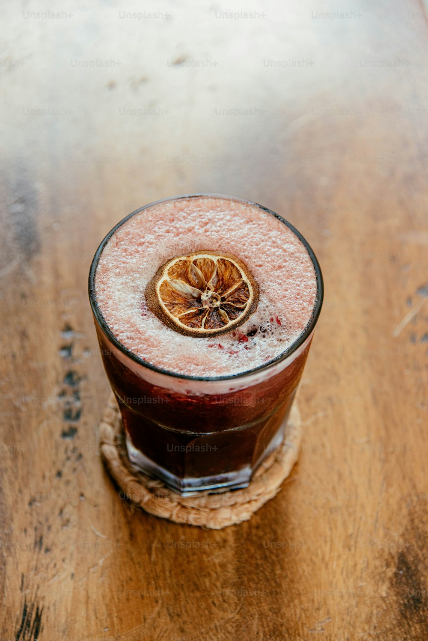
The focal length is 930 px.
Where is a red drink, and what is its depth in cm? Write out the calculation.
Location: (207, 341)
Edges: (197, 490), (207, 197)
Size in pixels = sqrt((207 - 197)^2 + (490 - 197)^2) = 293 px
Real size: about 11.7 cm
Depth = focal length * real size / size in pixels = 930 * 11.7 / 293 = 37.1 cm
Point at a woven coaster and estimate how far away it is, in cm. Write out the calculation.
Location: (205, 500)
Edges: (109, 472), (280, 485)
Size in pixels = sqrt((280 - 109)^2 + (485 - 472)^2) = 171 px
Real size: about 8.0 cm
Depth = focal length * real size / size in pixels = 930 * 8.0 / 171 = 43.5 cm
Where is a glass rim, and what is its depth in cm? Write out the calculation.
Location: (224, 378)
Edges: (90, 293), (322, 301)
Size in pixels = sqrt((322 - 90)^2 + (301 - 293)^2) = 232 px
Real size: about 8.9 cm
Depth = focal length * real size / size in pixels = 930 * 8.9 / 232 = 35.7 cm
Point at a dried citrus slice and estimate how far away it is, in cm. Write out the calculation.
Location: (202, 293)
Edges: (145, 294), (257, 292)
Size in pixels = sqrt((257 - 145)^2 + (294 - 292)^2) = 112 px
Real size: about 4.5 cm
Depth = focal length * real size / size in pixels = 930 * 4.5 / 112 = 37.4 cm
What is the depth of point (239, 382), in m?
0.345
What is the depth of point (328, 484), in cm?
43.3
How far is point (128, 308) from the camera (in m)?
0.362
